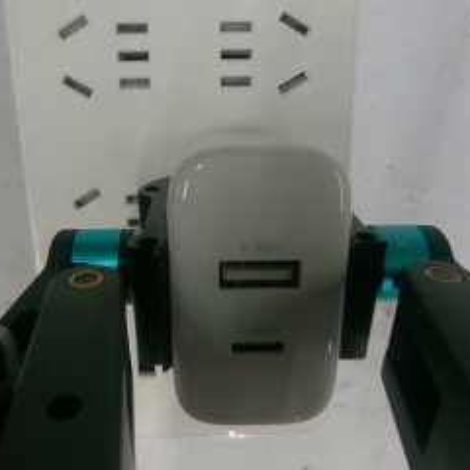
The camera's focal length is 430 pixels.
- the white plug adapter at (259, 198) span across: 3 centimeters
